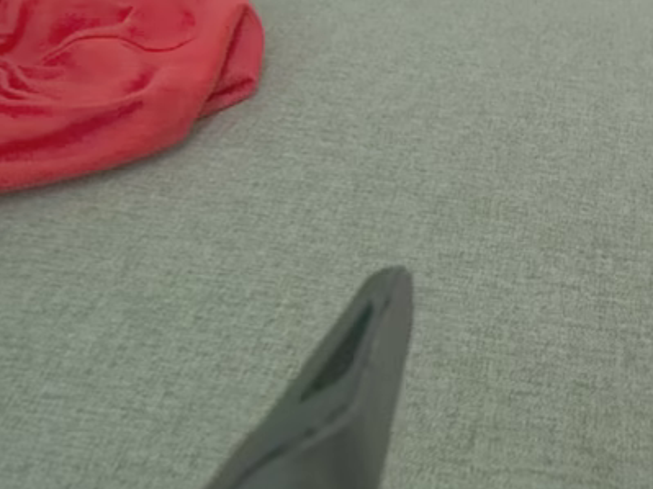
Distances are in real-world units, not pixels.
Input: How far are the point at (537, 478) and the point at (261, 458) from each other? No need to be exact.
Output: About 11 cm
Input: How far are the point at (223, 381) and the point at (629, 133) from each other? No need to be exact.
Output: About 16 cm
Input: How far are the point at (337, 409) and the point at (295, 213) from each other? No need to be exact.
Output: About 16 cm
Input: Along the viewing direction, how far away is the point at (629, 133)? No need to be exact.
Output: About 27 cm
